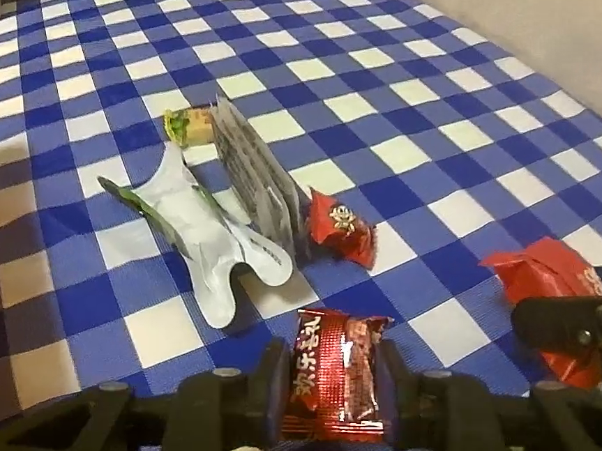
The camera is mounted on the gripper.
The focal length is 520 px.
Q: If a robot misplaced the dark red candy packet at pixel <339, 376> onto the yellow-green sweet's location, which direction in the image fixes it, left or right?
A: right
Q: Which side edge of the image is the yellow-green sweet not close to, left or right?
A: right
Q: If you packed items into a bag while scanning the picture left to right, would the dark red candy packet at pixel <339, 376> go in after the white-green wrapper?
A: yes
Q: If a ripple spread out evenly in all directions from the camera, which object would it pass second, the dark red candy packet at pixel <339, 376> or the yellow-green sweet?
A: the yellow-green sweet
